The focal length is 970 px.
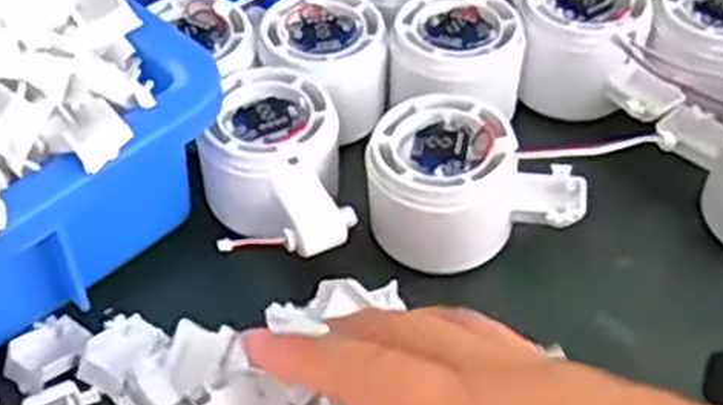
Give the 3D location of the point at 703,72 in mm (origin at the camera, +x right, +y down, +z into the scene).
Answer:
(146, -55, 438)

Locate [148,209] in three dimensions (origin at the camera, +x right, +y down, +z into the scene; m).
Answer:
(-0.088, 0.003, 0.396)

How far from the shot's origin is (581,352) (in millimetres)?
393

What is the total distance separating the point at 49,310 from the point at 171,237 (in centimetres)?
6.2

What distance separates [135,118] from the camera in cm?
34.6

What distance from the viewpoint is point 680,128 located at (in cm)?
43.9

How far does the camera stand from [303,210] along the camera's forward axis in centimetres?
38.7

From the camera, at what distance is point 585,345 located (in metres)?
0.394

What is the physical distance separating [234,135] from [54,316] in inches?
4.08

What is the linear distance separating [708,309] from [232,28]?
233 millimetres

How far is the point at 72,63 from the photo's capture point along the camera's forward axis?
1.147 feet

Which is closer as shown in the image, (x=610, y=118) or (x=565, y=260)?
(x=565, y=260)

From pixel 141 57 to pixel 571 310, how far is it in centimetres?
19.9

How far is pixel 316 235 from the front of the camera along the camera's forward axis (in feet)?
1.269

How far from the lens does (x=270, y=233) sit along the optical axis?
40.0 cm

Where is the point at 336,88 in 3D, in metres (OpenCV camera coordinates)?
(-0.011, -0.049, 0.422)

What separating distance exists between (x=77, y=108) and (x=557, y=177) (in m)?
0.194

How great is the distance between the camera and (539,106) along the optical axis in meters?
0.470

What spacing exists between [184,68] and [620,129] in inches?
7.97
